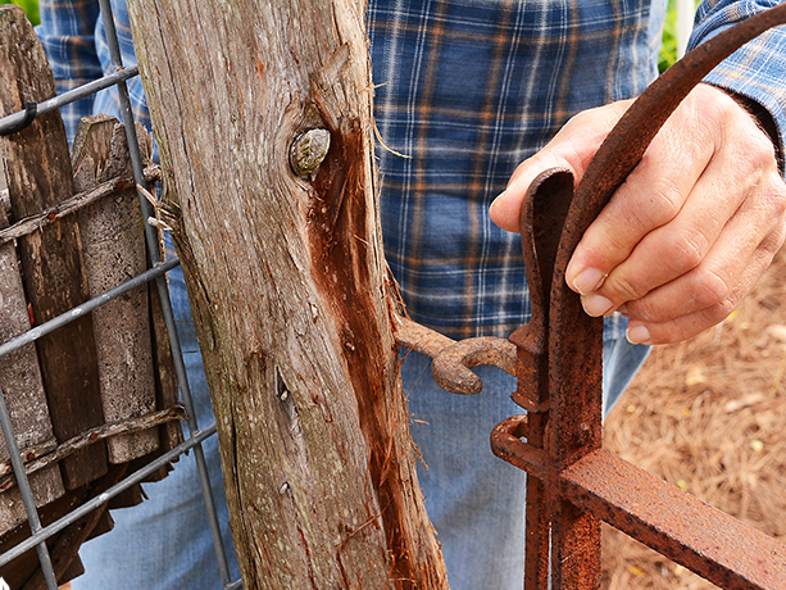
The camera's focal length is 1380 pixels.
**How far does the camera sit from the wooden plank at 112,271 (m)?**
0.794 metres

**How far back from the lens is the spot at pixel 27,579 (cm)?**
83.0 centimetres

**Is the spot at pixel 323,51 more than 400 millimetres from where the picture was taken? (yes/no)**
yes

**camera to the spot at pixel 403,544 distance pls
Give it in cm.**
82.5 centimetres

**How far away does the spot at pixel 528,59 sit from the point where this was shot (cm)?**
93.4 centimetres

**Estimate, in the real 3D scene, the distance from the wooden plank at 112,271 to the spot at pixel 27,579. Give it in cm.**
19.6 centimetres

